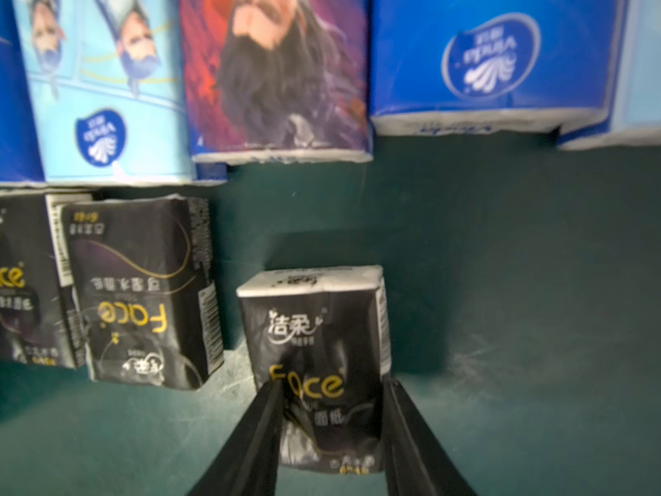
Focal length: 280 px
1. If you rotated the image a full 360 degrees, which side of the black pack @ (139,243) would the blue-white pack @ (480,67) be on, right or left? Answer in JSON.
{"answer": "right"}
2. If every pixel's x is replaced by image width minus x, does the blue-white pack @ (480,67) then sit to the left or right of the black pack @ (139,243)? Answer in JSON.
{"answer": "left"}
